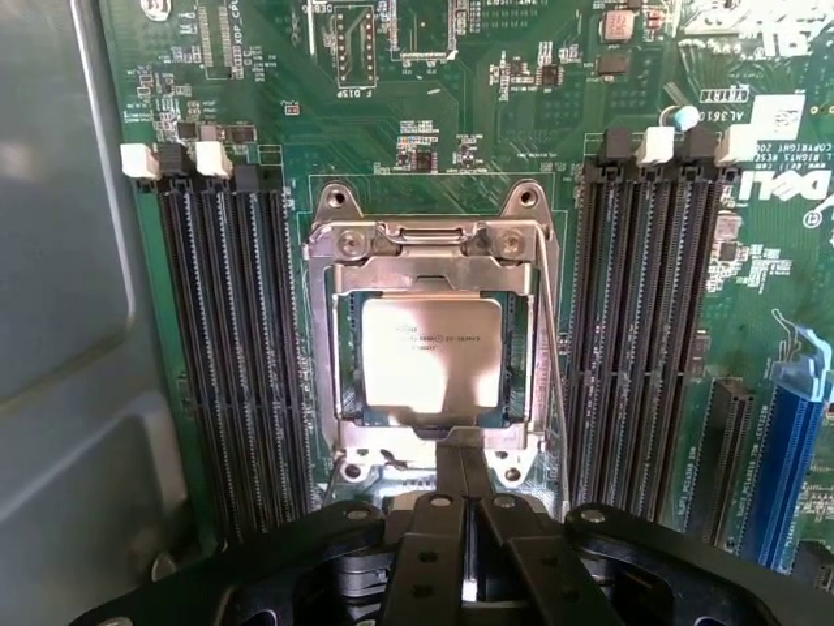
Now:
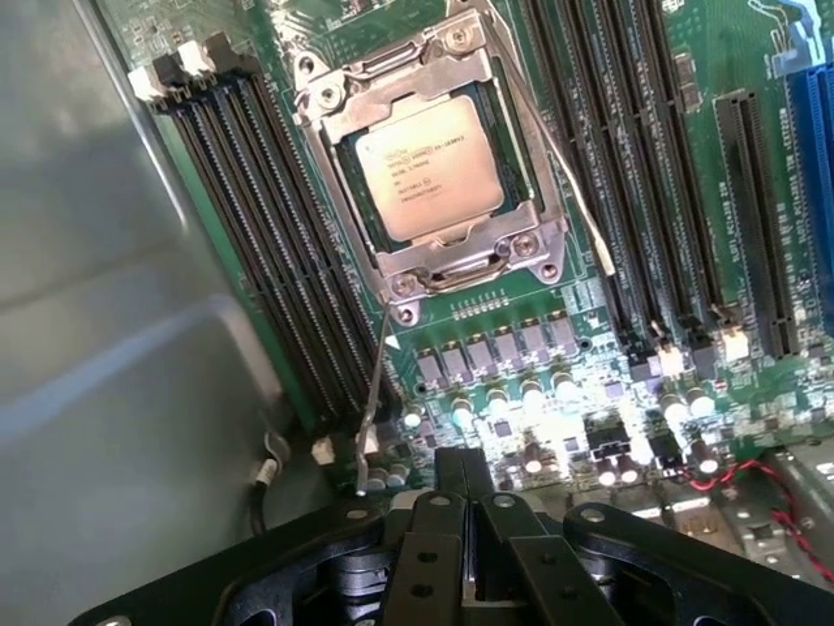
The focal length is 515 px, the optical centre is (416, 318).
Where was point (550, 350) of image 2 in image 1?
hidden
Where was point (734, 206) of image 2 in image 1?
[696, 470]
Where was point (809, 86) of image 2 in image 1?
[799, 407]
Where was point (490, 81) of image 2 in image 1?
[525, 297]
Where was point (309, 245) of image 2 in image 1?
[272, 373]
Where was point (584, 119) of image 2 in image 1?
[597, 353]
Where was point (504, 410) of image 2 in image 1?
hidden
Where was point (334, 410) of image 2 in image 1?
[241, 537]
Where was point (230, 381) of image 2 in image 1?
[132, 498]
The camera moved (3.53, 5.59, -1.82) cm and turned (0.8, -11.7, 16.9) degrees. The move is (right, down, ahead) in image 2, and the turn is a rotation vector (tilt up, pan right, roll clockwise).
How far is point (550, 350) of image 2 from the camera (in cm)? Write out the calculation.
Match in image 1: hidden, so can't triangulate
Depth ≈ 19.3 cm
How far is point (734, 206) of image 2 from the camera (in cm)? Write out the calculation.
Match in image 1: (696, 470)
Lens distortion: small
Without the rotation = (696, 470) rotated by (-0.8, 11.7, -16.9) degrees = (893, 383)
Disparity in y = 383 − 206 = 177 px
Pixels from centre = 383 − 318 = 65 px
Depth = (focal length × move down − pixels from centre × move ahead) ÷ disparity = (515 × 5.59 − 65 × (-1.82)) ÷ 177 = (2878.85 − (-118.3)) ÷ 177 = 2997.15 ÷ 177 = 16.9 cm
